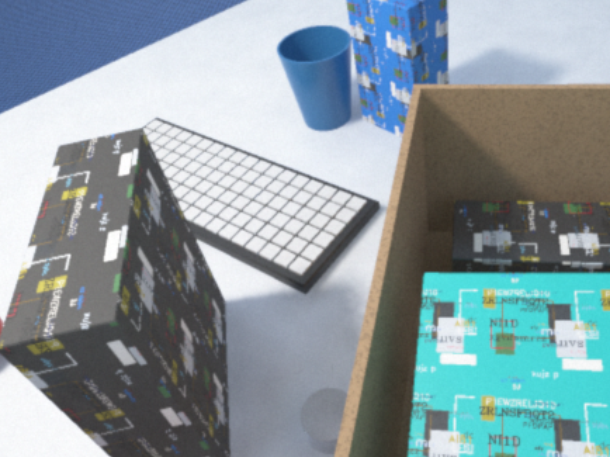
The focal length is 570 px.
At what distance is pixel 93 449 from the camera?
47.7cm

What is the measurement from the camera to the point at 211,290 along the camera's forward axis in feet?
1.670

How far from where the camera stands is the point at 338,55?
2.083 ft

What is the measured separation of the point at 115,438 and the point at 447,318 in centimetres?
22.1

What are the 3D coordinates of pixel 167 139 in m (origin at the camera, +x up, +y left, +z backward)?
(0.112, 0.171, -0.734)

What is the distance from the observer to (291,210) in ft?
1.974

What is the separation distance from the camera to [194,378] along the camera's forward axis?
0.401 m

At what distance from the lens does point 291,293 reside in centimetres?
54.7

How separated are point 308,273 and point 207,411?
0.558 feet

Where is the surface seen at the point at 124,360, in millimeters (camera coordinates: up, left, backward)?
(-70, 96, -316)

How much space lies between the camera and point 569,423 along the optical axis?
10.24 inches

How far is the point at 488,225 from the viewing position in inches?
17.98

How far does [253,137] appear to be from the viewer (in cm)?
73.4

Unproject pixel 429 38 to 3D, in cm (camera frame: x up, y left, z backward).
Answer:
(20.1, -13.2, -58.8)
